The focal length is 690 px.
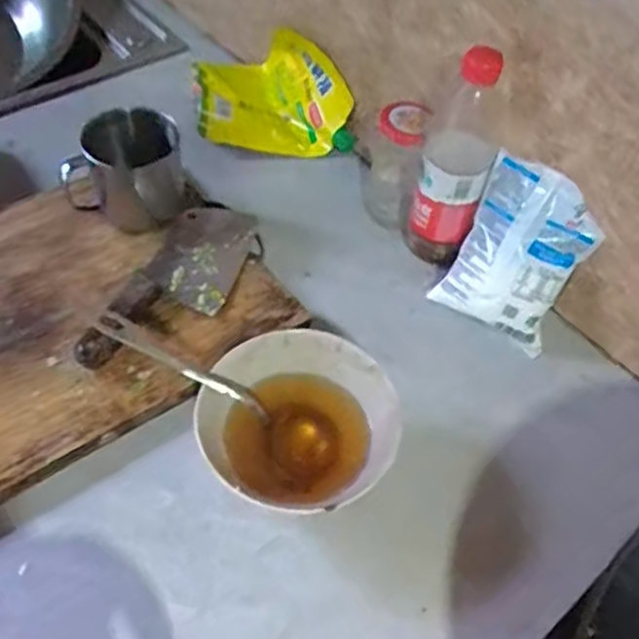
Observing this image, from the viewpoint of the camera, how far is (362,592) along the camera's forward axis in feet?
1.662

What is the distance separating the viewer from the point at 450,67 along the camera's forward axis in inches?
24.67

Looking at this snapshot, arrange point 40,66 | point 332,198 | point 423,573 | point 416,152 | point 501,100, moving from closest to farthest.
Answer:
point 423,573, point 501,100, point 416,152, point 332,198, point 40,66

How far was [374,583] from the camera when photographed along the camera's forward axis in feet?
1.675

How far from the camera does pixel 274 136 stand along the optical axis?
0.808 meters

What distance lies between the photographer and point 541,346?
2.103ft

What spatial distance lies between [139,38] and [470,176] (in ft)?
1.636

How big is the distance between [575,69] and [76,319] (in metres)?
0.470

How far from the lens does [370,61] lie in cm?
70.2

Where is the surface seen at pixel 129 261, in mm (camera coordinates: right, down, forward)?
(-184, -56, 674)

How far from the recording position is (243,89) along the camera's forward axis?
81.2cm

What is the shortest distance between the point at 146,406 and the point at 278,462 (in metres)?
0.126

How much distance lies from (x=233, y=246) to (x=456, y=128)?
23.9 centimetres

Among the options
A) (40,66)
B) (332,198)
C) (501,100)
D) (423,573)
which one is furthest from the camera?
(40,66)

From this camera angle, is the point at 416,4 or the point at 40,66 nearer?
the point at 416,4

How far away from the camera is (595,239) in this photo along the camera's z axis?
600 mm

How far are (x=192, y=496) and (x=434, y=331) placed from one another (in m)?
0.272

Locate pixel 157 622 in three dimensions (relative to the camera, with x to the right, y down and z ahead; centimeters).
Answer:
(-11.3, 21.2, 49.0)

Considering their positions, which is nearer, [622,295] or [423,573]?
[423,573]

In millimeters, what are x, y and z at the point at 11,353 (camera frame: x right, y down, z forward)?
(-266, 29, 608)

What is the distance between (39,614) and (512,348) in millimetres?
442

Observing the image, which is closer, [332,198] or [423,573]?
[423,573]

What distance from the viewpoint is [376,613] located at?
500mm
